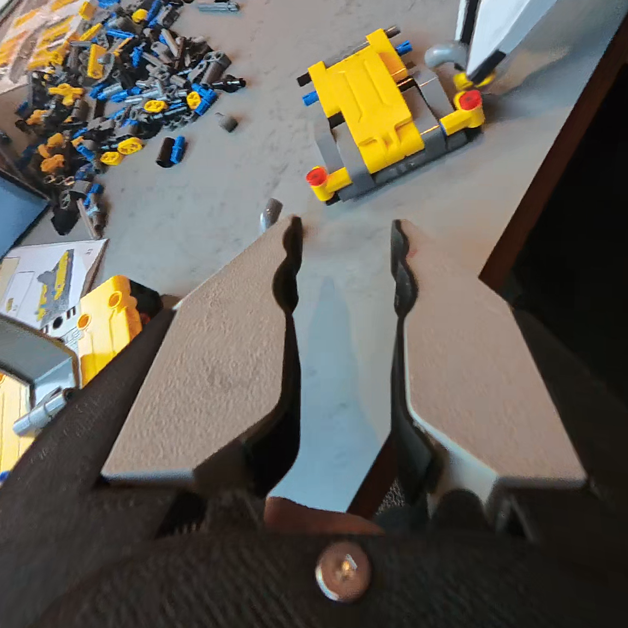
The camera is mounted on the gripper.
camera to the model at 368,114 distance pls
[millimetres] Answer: about 169 millimetres
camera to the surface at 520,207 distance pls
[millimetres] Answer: about 153 millimetres
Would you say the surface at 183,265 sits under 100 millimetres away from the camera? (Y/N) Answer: N
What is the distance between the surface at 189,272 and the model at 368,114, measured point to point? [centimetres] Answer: about 11.2 centimetres
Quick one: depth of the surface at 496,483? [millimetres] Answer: about 64 millimetres
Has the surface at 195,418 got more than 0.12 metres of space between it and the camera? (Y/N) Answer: N
